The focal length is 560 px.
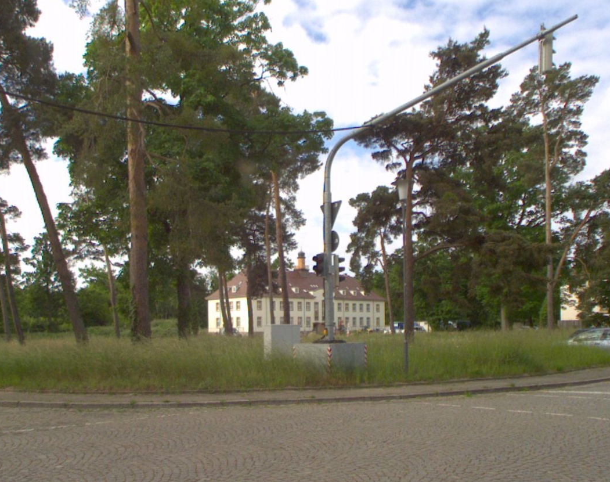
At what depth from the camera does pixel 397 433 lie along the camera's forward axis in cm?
810

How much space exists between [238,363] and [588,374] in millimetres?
11029

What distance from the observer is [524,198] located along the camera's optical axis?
71803 mm

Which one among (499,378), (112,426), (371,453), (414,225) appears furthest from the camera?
(414,225)

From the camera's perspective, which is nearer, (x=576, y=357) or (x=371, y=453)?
(x=371, y=453)

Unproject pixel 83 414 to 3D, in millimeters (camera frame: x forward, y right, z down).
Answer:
(10375, -4432, 3374)

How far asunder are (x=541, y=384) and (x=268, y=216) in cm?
4181

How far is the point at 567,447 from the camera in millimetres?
7107

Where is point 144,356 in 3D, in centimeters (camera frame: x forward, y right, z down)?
(1417, -427, 300)

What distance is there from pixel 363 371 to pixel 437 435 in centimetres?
689

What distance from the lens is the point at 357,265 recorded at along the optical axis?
80472 mm

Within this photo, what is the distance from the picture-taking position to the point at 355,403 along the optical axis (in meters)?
11.9

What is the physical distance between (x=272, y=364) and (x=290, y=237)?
175ft

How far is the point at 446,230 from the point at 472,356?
48.3ft

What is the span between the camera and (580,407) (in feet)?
35.5

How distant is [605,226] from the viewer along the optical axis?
6847cm

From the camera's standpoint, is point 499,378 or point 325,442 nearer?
point 325,442

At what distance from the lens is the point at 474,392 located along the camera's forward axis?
13908 millimetres

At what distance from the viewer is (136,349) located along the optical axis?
1452 centimetres

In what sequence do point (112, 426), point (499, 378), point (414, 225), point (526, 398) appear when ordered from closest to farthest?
point (112, 426)
point (526, 398)
point (499, 378)
point (414, 225)

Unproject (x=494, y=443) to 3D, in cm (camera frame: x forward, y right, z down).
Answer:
(732, 241, 260)

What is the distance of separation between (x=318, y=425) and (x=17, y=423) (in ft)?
17.7

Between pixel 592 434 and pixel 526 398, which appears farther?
pixel 526 398
